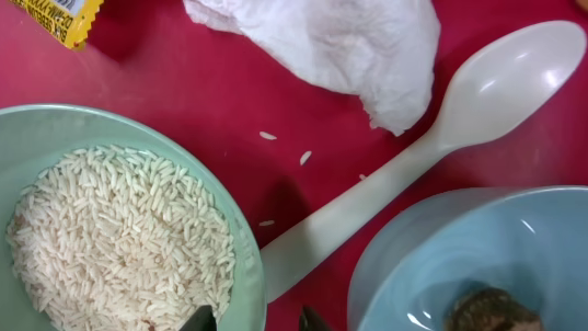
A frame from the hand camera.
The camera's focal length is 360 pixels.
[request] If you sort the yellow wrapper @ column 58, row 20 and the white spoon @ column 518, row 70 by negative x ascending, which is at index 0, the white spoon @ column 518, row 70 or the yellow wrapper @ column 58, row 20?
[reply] The white spoon.
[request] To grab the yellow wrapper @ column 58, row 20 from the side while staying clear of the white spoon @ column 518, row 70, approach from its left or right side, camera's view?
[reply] Left.
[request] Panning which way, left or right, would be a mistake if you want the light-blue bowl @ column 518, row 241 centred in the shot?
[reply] Left.
